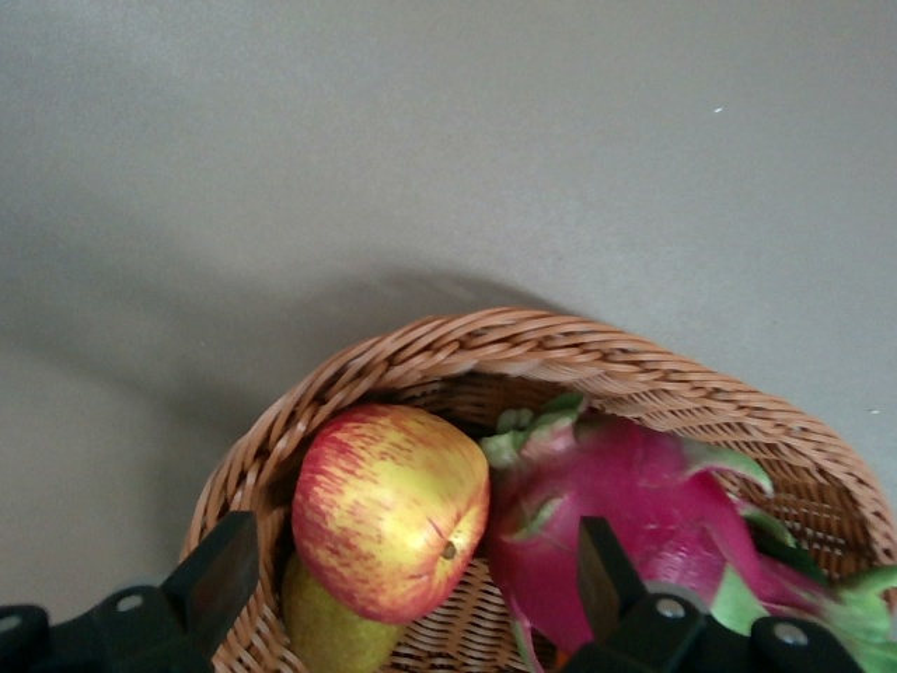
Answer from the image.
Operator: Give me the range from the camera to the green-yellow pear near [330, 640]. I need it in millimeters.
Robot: 220
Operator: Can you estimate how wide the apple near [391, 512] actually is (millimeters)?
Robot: 67
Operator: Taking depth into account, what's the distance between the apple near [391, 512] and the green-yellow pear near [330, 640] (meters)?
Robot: 0.088
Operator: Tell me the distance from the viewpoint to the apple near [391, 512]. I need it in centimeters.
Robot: 17.2
